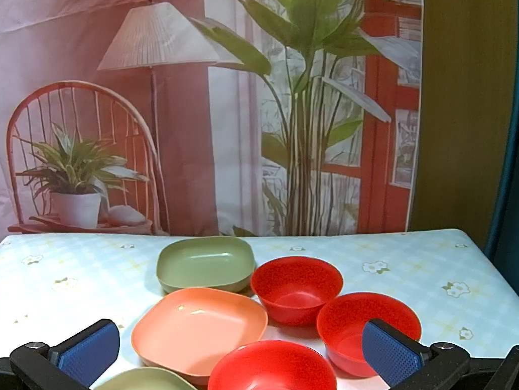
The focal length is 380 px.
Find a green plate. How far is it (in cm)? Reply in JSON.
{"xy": [206, 264], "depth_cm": 60.4}
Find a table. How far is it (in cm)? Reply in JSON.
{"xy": [459, 283], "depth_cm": 51.2}
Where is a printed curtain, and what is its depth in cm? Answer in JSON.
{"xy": [108, 58], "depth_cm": 64.5}
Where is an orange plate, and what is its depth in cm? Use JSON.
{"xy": [199, 328], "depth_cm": 46.2}
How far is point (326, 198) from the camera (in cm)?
71.4
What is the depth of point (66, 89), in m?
0.68
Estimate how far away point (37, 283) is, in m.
0.57
